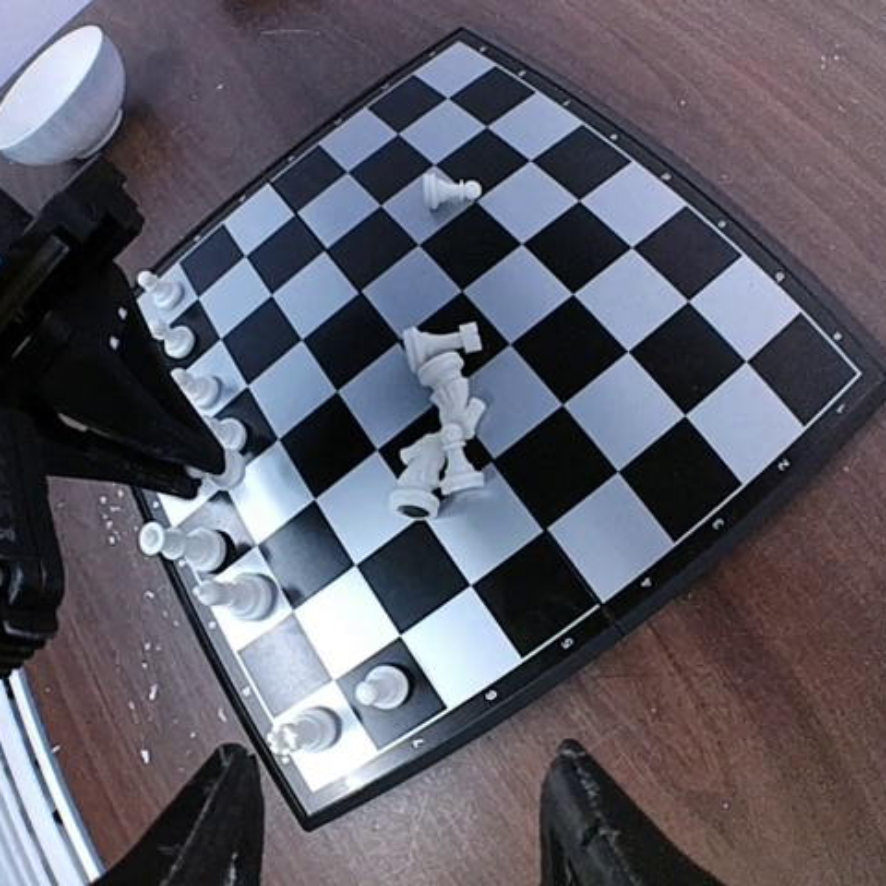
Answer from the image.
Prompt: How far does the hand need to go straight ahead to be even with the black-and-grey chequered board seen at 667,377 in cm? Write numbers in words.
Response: fourteen centimetres

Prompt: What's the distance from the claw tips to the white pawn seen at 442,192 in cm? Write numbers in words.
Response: twenty-three centimetres

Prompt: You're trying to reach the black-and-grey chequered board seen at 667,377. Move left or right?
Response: right

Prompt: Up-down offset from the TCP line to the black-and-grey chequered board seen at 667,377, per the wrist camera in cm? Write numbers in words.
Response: up two centimetres

